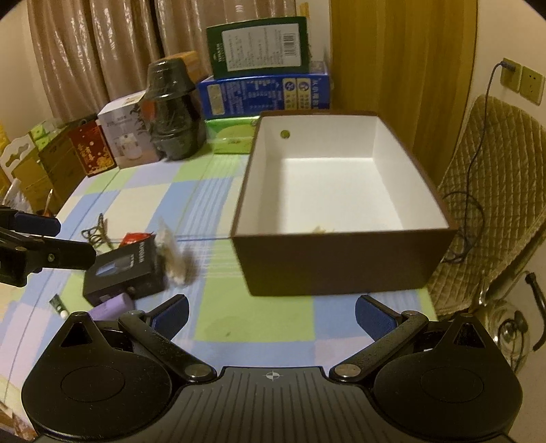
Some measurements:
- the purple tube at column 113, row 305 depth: 30 centimetres
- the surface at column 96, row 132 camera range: 53 centimetres
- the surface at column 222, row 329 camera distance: 30 centimetres
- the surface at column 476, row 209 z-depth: 58 centimetres
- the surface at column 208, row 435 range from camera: 4 centimetres
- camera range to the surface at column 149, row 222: 46 centimetres
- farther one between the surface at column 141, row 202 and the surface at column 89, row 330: the surface at column 141, row 202
